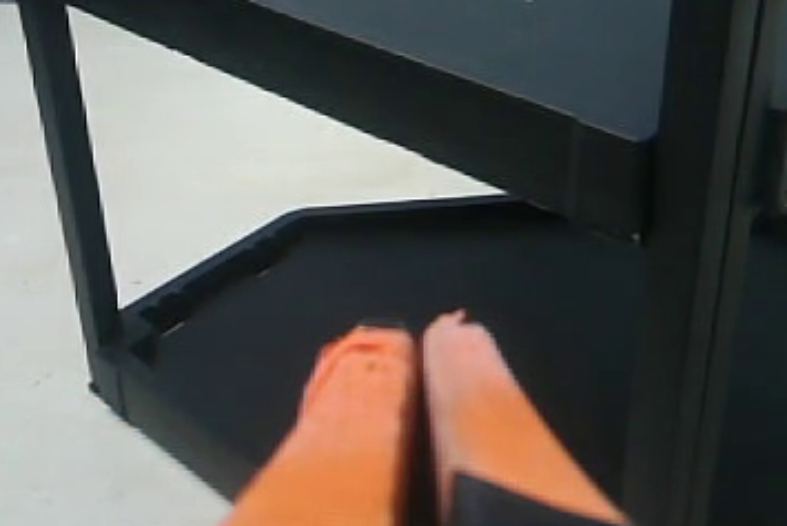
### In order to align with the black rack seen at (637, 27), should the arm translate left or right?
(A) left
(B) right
(B)

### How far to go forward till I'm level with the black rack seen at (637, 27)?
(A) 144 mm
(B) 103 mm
(A)

